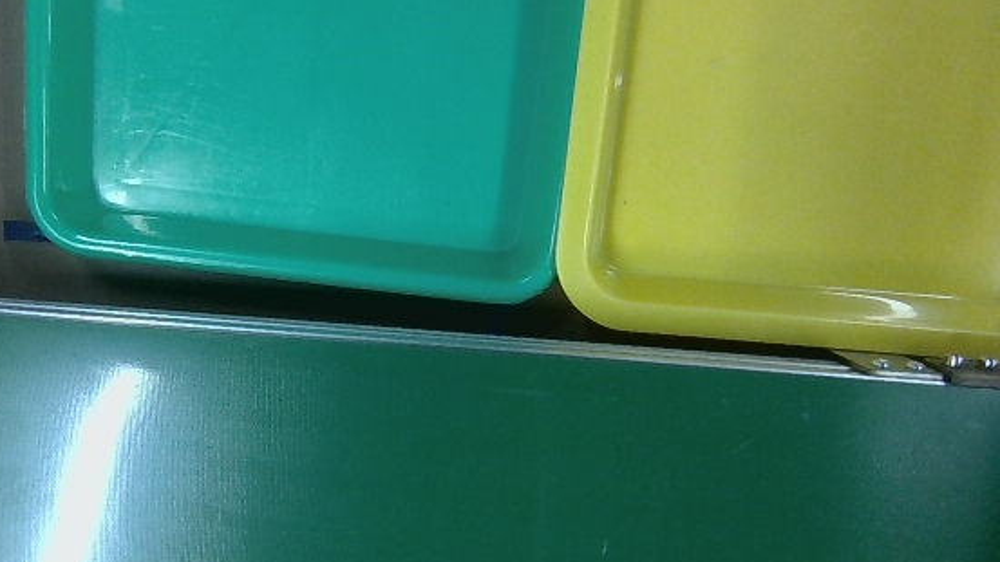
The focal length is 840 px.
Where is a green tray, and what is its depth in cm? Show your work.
Position in the image: (297, 87)
Opposite edges: (28, 114), (570, 114)
Size in the image = 570 − 28 = 542 px
True size ≈ 24.6 cm
Distance = focal length × true size / size in the image = 840 × 24.6 / 542 = 38.1 cm
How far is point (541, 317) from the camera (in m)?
0.419
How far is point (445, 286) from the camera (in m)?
0.393
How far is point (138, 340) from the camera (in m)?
0.357
